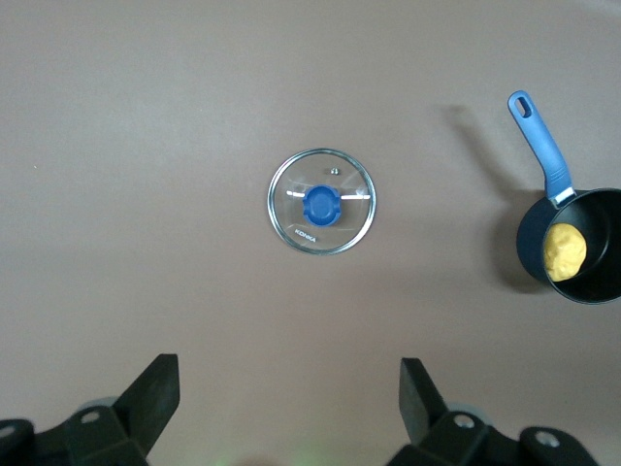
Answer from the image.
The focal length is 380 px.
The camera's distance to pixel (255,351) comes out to 659mm.
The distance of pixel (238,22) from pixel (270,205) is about 281mm.
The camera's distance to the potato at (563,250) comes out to 564mm.
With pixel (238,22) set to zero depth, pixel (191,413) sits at 114mm.
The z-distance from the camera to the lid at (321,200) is 550mm.
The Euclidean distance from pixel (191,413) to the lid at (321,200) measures 460mm.
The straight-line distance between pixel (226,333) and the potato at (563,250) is 556mm.
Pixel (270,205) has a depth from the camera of 612mm.
